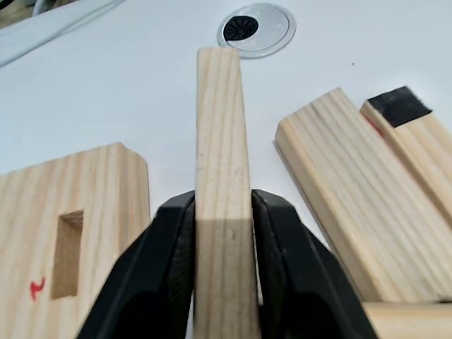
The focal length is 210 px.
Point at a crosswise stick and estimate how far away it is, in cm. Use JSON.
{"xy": [224, 289], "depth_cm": 7.2}
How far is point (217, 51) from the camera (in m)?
0.121
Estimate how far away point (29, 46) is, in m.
0.213
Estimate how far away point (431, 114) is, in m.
0.107
